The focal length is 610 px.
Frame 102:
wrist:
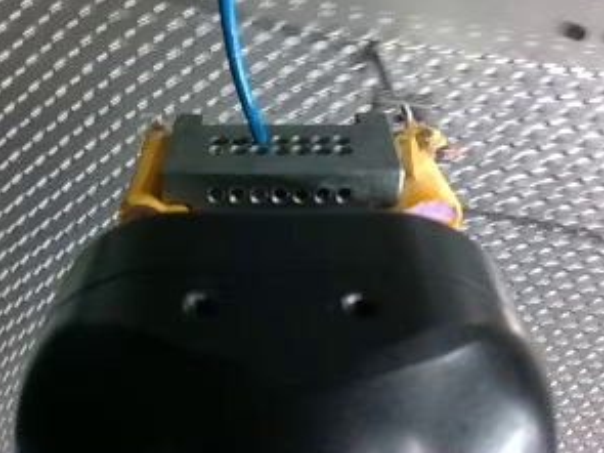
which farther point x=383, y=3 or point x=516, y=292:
point x=516, y=292
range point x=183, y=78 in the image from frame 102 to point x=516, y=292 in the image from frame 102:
33.1 cm
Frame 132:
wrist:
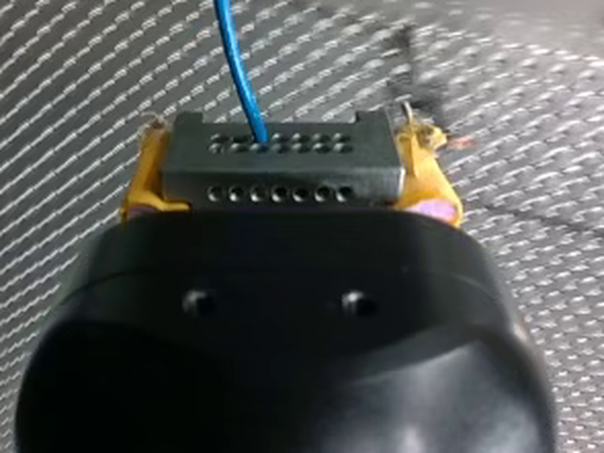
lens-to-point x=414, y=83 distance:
43.9 cm
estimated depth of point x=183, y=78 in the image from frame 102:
44.0 cm
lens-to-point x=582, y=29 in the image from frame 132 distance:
41.0 cm
